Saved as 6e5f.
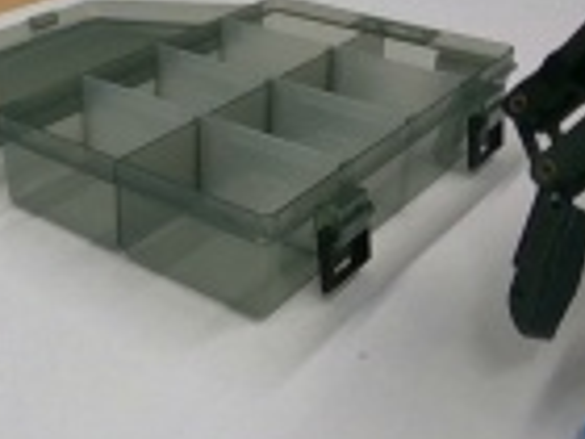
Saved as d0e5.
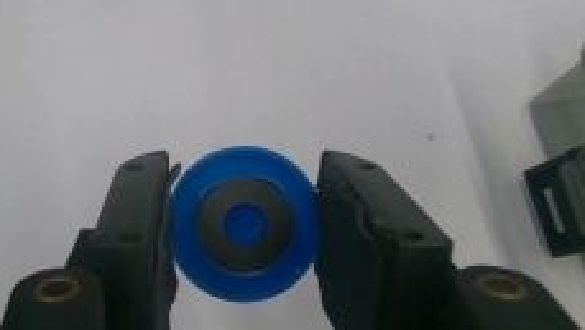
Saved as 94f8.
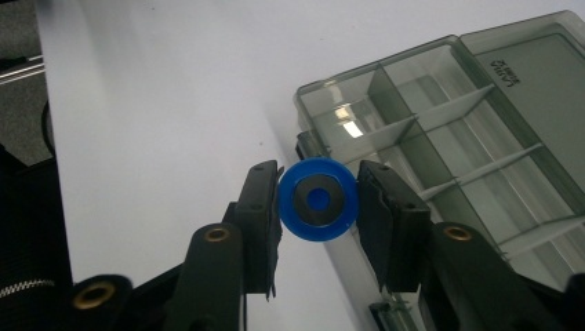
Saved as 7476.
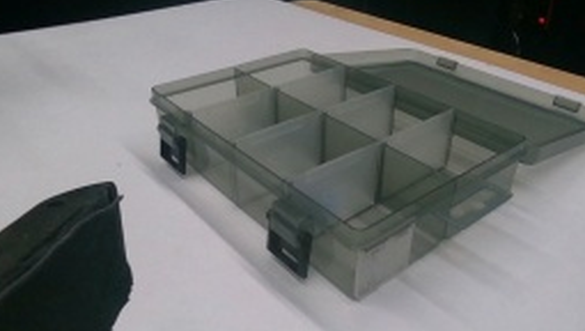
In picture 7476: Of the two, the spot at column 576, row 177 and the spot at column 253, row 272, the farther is the spot at column 576, row 177.
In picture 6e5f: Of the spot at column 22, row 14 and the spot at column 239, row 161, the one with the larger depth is the spot at column 22, row 14.
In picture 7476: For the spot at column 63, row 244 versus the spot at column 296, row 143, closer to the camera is the spot at column 63, row 244.
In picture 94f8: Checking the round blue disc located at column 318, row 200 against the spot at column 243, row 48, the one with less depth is the round blue disc located at column 318, row 200.
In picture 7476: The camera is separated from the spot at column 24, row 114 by 397 mm.
